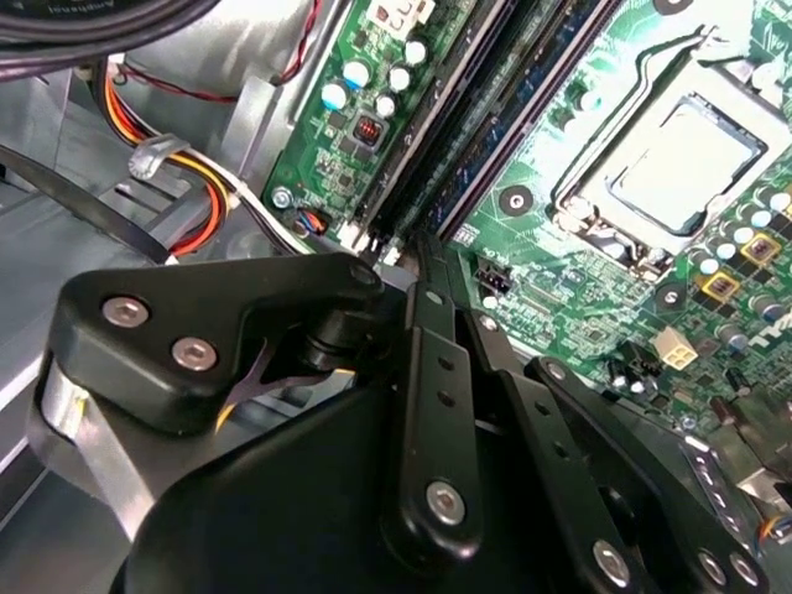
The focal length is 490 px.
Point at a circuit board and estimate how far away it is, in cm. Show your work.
Position in the image: (344, 135)
Endpoints: (319, 78), (408, 125)
Span in the image = sqrt((408 - 319)**2 + (125 - 78)**2) = 101 px
True span ~ 3.2 cm
Depth = focal length * true span / span in the image = 490 * 3.2 / 101 = 15.5 cm
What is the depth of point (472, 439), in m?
0.078
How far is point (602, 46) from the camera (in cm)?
14.8
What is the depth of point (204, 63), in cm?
17.3
